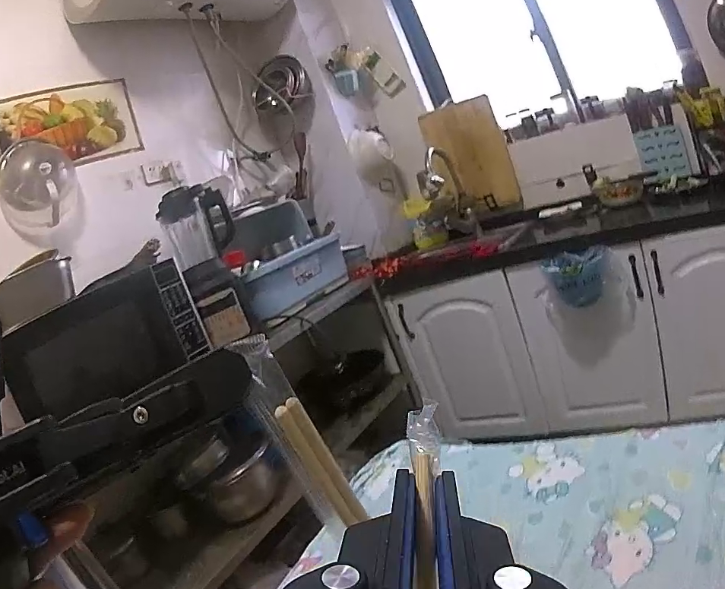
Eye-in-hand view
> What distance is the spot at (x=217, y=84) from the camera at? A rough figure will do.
Maybe 1.6 meters.
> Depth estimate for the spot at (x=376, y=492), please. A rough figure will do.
It's roughly 0.7 meters from the lens.
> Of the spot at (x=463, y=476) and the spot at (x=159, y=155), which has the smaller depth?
The spot at (x=463, y=476) is closer.
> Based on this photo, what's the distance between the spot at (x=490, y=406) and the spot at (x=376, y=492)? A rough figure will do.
0.9 meters
